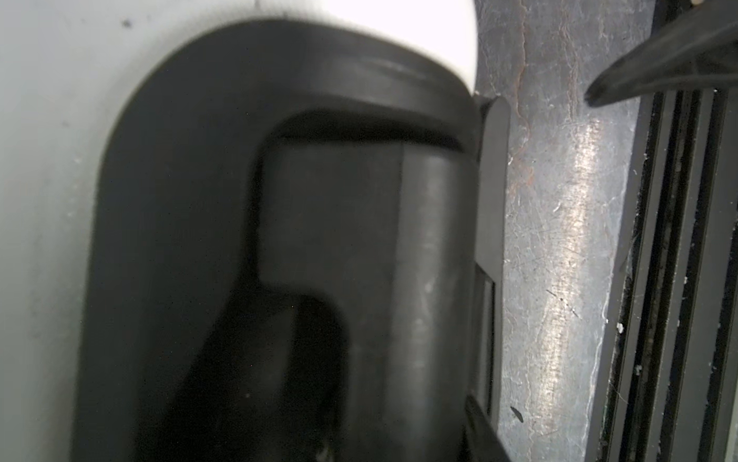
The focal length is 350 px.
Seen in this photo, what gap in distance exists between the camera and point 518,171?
0.275m

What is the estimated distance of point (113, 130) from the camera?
0.068m

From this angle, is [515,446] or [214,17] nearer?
[214,17]

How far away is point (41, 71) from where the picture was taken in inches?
2.68

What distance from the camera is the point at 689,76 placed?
4.41 inches

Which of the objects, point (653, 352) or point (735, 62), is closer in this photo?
point (735, 62)

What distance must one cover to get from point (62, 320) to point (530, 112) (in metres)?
0.294

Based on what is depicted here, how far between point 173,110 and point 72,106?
0.019 meters

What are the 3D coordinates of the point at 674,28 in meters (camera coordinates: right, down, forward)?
(0.095, -0.059, 0.096)

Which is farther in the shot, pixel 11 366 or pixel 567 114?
pixel 567 114

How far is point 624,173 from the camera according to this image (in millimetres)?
263

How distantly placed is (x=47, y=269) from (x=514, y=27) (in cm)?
31.4

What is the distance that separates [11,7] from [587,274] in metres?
0.322

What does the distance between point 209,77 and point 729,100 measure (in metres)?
0.368

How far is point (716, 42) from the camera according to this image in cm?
9.2

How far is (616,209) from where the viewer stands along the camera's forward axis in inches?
10.43

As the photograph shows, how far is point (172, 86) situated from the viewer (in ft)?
0.216

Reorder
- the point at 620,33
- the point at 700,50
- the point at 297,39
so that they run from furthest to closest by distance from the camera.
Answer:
1. the point at 620,33
2. the point at 700,50
3. the point at 297,39

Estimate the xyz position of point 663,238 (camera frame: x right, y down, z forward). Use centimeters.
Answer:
(23.9, 0.6, 26.2)

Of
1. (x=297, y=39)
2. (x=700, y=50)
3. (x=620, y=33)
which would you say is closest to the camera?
(x=297, y=39)

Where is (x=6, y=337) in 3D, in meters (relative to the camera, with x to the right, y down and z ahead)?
(-0.064, 0.017, 0.071)

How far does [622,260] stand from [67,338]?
32.4cm

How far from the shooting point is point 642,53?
0.103 m
